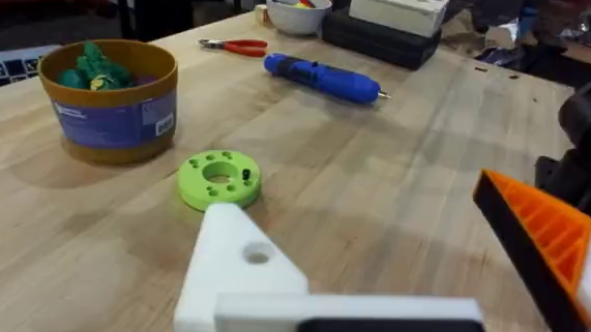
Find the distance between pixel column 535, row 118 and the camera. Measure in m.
0.660 metres
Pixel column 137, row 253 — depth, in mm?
338 millimetres
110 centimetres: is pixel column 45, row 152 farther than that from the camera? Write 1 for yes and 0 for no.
0
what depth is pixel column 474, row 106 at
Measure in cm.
67.3 centimetres
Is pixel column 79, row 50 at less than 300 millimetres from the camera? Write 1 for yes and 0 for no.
0
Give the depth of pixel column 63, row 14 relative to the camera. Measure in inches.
132.9 inches
